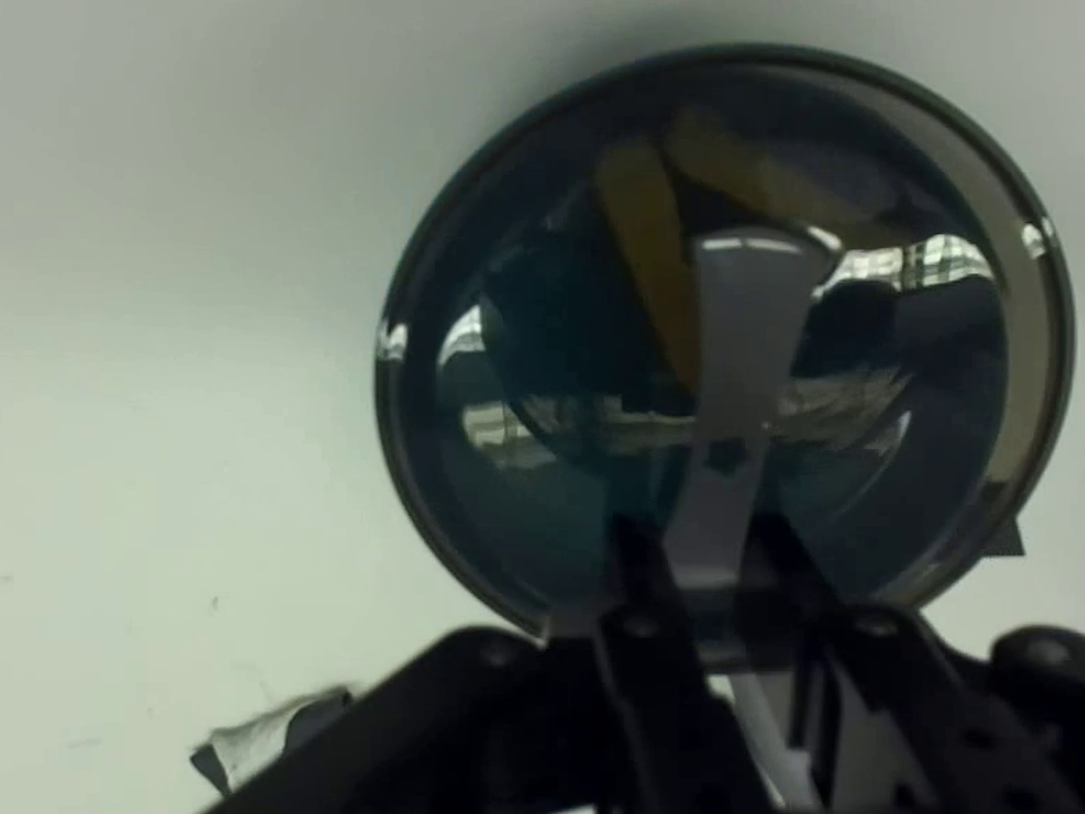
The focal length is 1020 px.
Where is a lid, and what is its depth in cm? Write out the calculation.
Location: (566, 329)
Endpoints: (378, 358), (1069, 308)
Span in pixels = √((1069 − 378)² + (358 − 308)²) = 693 px
Real span ≈ 12.5 cm
Distance = focal length × real span / span in pixels = 1020 × 12.5 / 693 = 18.4 cm
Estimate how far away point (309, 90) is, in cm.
19.9
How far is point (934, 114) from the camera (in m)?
0.172
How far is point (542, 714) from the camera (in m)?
0.120
